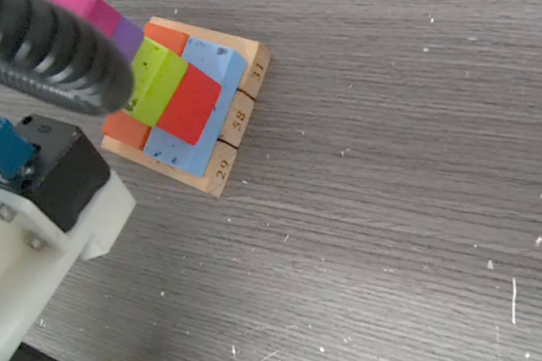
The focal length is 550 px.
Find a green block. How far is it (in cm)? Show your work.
Pixel: (159, 63)
Opposite edges: (130, 115), (169, 49)
Span in the image = √((169 − 130)² + (115 − 49)²) = 77 px
Actual span ≈ 2.9 cm
Distance = focal length × actual span / span in the image = 550 × 2.9 / 77 = 20.7 cm
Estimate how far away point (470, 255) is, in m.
0.231
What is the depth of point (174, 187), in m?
0.294
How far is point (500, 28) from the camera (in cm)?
25.0
